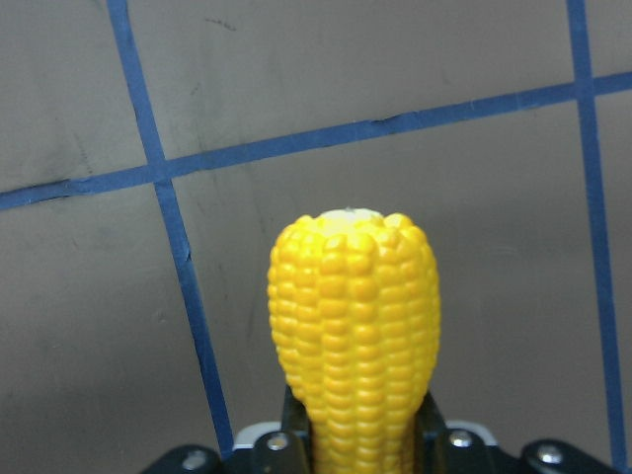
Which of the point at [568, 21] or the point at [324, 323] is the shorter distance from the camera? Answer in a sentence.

Pretty sure it's the point at [324, 323].

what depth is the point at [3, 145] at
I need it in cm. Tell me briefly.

About 25.3 cm from the camera.

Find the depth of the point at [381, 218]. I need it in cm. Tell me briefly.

Estimated at 12.1 cm.

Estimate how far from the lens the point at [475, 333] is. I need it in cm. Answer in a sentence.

That's 27.1 cm.

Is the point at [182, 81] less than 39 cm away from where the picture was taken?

Yep.

